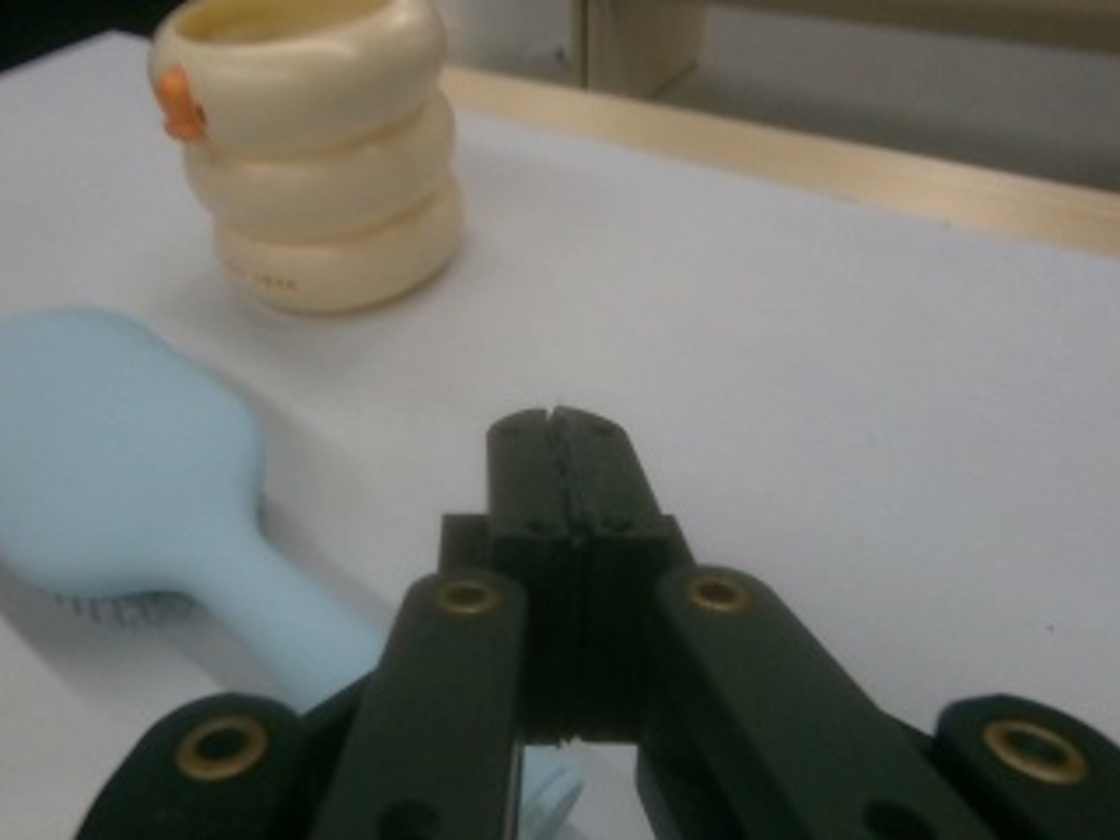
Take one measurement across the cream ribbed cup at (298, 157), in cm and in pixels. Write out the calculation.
Physical span ≈ 9.3 cm
Endpoints: (183, 157), (449, 157)
Span in the image = 449 − 183 = 266 px
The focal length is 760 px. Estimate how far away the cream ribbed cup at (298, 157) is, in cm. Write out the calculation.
Depth = focal length × physical span ÷ span in the image = 760 × 9.3 ÷ 266 = 26.6 cm
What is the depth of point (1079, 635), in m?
0.18
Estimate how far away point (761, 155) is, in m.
0.41
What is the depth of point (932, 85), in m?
1.91
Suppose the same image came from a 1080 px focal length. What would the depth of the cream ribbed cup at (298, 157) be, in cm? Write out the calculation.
Depth = focal length × physical span ÷ span in the image = 1080 × 9.3 ÷ 266 = 37.8 cm
